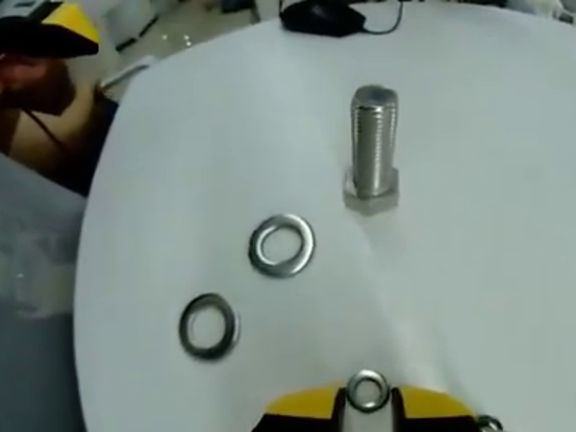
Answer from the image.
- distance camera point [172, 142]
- 238 millimetres
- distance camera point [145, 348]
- 145 millimetres
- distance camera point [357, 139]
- 126 millimetres
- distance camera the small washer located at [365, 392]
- 109 millimetres
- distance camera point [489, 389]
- 94 millimetres
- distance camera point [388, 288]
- 133 millimetres
